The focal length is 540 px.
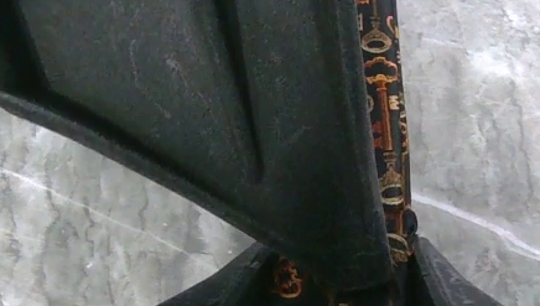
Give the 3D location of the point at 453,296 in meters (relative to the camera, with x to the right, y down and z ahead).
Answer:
(0.033, 0.026, 0.092)

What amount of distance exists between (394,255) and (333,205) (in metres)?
0.039

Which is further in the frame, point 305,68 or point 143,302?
point 143,302

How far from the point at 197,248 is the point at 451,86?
0.305 feet

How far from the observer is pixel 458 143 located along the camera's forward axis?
0.157 meters

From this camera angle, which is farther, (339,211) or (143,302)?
(143,302)

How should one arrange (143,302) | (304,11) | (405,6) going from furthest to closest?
(405,6)
(143,302)
(304,11)

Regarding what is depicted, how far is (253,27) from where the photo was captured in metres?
0.076

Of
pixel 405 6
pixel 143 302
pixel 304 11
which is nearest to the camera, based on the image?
pixel 304 11

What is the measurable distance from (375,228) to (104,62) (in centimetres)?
4.8

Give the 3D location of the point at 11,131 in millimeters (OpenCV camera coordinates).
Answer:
(-82, -6, 192)

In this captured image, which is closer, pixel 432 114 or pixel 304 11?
pixel 304 11

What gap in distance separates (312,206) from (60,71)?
0.041m

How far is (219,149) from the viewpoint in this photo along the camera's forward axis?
0.272 ft

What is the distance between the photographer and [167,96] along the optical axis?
81 mm

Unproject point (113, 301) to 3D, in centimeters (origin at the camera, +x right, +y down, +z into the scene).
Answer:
(-4.4, 4.3, 16.2)

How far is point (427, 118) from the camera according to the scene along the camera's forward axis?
16.3cm

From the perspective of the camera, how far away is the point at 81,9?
7.9cm

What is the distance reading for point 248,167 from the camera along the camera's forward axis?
0.274ft

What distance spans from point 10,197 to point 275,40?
0.450ft

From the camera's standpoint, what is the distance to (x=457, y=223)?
148mm

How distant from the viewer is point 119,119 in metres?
0.084

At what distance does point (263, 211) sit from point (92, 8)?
3.8 cm
